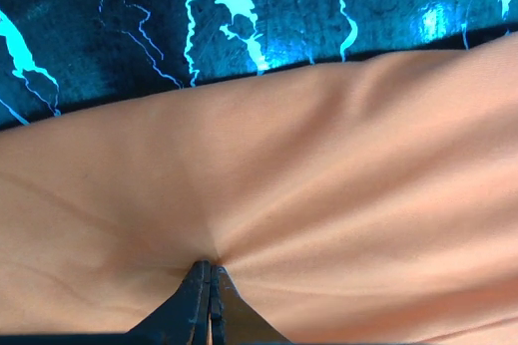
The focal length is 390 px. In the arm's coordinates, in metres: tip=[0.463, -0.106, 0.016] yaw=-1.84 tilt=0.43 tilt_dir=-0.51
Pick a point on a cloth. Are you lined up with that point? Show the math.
Cloth: pixel (359, 193)
Where the gripper would land: (210, 270)
Offset right in the picture: about 0.054 m
Offset up in the picture: about 0.031 m
Picture right, in the arm's axes = (cos(yaw), sin(yaw)) = (cos(-1.84), sin(-1.84)) = (-0.266, -0.964)
Picture up, in the arm's axes = (-sin(yaw), cos(yaw)) = (0.964, -0.266)
Move = offset right * picture right + offset up * picture up = 0.054 * (-0.266, -0.964) + 0.031 * (0.964, -0.266) = (0.016, -0.060) m
Target = tip + move = (0.463, -0.106) + (0.016, -0.060) = (0.479, -0.166) m
Length of the move = sqrt(0.016^2 + (-0.060)^2) = 0.062 m
Lined up (within 0.02 m)? 0.062 >= 0.02, so no
